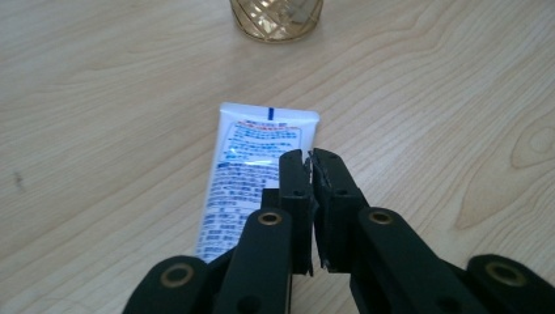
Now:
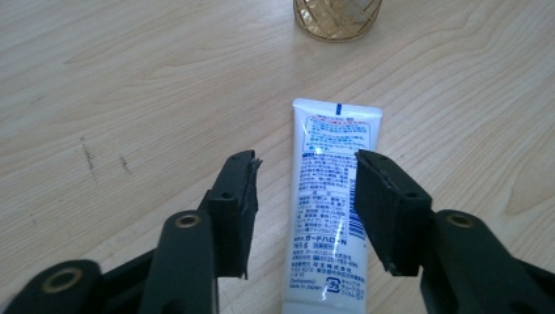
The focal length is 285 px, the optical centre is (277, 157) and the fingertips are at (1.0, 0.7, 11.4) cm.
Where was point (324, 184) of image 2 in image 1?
[234, 199]
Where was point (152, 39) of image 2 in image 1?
[75, 42]
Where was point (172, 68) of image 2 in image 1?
[92, 72]
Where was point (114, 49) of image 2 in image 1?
[30, 51]
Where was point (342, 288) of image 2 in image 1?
out of view
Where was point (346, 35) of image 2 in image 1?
[285, 36]
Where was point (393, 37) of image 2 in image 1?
[338, 38]
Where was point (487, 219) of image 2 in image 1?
[434, 234]
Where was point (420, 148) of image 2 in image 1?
[362, 155]
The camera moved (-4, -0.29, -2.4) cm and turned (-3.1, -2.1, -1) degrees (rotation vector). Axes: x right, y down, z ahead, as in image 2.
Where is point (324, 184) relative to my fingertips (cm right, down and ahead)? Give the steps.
Match in image 1: (234, 199)
Lens distortion: small
With the camera's turn undone = (234, 199) rotated by (3.1, 2.1, 1) degrees = (244, 183)
Parallax in x = 244 - 324 = -80 px
Pixels from centre = 244 - 277 = -33 px
Depth = (focal length * move right - pixels from centre * move ahead) / parallax = (285 * (-4) - (-33) * (-2.4)) / (-80) = (-1140 - 79.2) / (-80) = -1219.2 / (-80) = 15.2 cm
Right of the camera = (x - centre x) * depth / focal length = (324 - 277) * 15.2 / 285 = 2.5 cm
Down from the camera = (y - centre y) * depth / focal length = (184 - 157) * 15.2 / 285 = 1.4 cm
From the fingertips = (right, down, depth) - fingertips = (2.5, 1.4, 15.2) - (1.0, 0.7, 11.4) = (1.5, 0.7, 3.8) cm
If I closed now, would that point be between the fingertips? no
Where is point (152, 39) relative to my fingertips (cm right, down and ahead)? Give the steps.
Match in image 1: (75, 42)
Lens distortion: small
With the camera's turn undone = (75, 42) rotated by (3.1, 2.1, 1) degrees = (88, 23)
Parallax in x = 88 - 152 = -64 px
Pixels from centre = 88 - 277 = -189 px
Depth = (focal length * move right - pixels from centre * move ahead) / parallax = (285 * (-4) - (-189) * (-2.4)) / (-64) = (-1140 - 453.6) / (-64) = -1593.6 / (-64) = 24.9 cm
Right of the camera = (x - centre x) * depth / focal length = (152 - 277) * 24.9 / 285 = -10.9 cm
Down from the camera = (y - centre y) * depth / focal length = (39 - 157) * 24.9 / 285 = -10.3 cm
From the fingertips = (right, down, depth) - fingertips = (-10.9, -10.3, 24.9) - (1.0, 0.7, 11.4) = (-11.9, -11.0, 13.5) cm
If I closed now, would that point be between the fingertips? no
